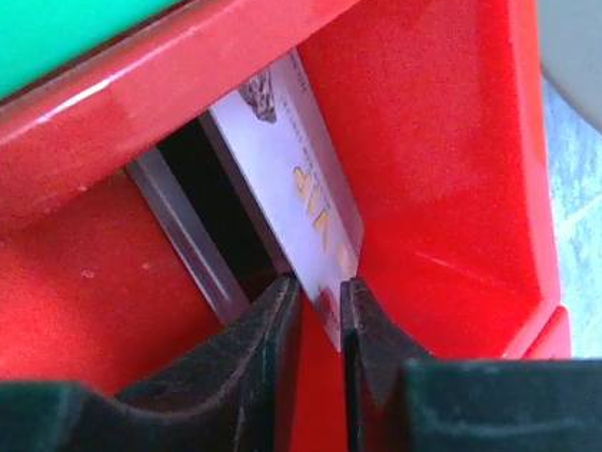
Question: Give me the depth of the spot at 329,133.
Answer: I'd estimate 169 mm.

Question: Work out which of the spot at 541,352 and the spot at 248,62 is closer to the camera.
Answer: Should be the spot at 248,62.

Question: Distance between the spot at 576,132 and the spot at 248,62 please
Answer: 297 mm

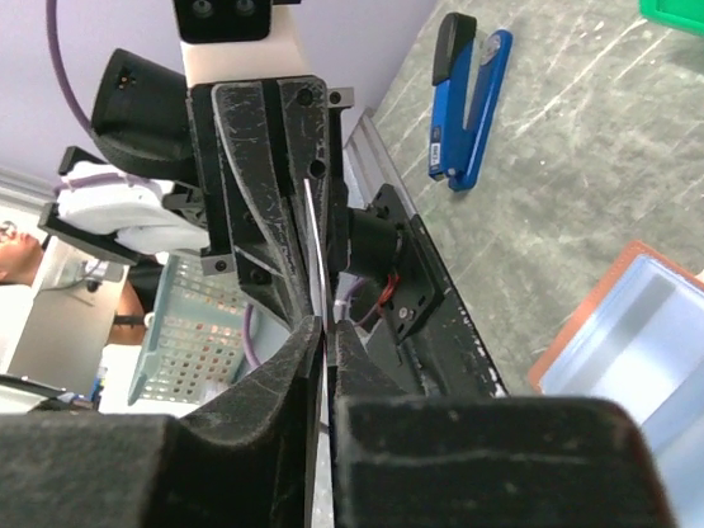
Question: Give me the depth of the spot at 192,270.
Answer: I'd estimate 840 mm.

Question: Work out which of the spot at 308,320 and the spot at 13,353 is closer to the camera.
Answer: Should be the spot at 308,320.

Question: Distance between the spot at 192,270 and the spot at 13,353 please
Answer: 363 mm

